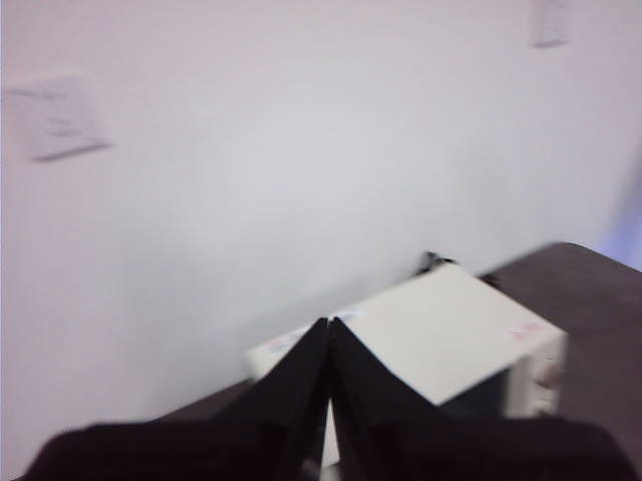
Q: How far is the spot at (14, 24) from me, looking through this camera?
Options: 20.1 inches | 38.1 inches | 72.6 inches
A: 20.1 inches
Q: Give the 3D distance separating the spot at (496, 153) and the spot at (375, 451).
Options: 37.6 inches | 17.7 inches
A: 37.6 inches
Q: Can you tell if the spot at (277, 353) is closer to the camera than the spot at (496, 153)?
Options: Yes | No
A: Yes
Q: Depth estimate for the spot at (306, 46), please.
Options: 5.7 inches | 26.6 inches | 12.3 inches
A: 26.6 inches
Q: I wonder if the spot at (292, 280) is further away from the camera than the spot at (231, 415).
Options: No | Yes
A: Yes
